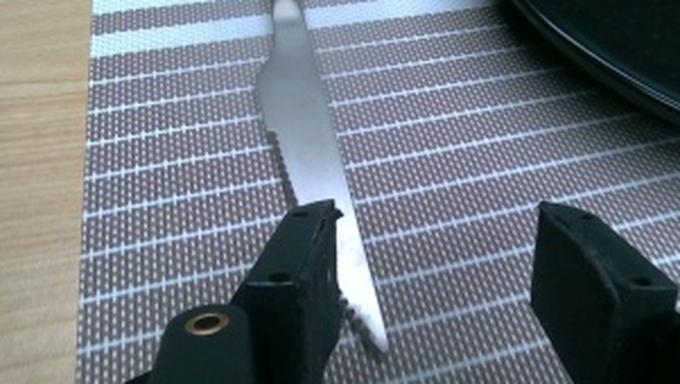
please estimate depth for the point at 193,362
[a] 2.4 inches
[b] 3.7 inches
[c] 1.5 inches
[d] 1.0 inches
a
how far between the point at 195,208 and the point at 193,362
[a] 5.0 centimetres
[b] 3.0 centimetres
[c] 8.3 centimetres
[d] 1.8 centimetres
c
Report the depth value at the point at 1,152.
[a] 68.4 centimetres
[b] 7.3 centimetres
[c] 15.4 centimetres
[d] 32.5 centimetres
c
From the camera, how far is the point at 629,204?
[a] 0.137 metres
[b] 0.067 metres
a
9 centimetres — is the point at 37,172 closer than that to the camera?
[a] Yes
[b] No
b
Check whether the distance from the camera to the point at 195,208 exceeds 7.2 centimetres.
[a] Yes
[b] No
a
